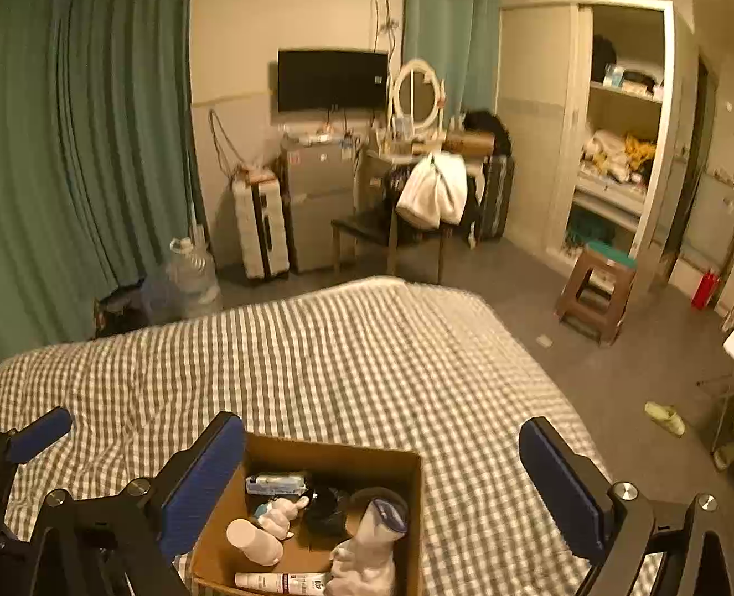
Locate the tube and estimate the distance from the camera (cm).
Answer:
(284, 580), 28.1 cm

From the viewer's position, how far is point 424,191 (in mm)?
1276

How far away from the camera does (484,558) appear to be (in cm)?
31.1

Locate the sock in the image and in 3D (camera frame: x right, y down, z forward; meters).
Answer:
(366, 557), at (-0.004, 0.260, 0.271)

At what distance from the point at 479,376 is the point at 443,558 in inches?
12.69

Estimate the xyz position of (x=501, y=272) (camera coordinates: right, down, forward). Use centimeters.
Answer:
(90.7, -18.2, 217.9)

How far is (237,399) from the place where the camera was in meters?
0.494

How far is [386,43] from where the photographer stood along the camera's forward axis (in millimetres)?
1908

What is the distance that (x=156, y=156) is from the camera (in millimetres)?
1779

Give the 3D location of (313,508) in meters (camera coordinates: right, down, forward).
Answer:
(-0.067, 0.247, 0.343)

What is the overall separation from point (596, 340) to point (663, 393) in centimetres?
51.5

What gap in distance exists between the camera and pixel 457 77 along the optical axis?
2.142 metres

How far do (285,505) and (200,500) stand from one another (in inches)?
12.90

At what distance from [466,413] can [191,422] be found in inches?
16.84

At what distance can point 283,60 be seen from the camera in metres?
1.698

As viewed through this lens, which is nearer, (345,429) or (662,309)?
(345,429)

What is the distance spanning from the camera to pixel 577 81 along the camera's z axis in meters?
1.603

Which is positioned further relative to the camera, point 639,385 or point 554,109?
point 554,109

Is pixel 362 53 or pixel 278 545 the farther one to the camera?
pixel 362 53
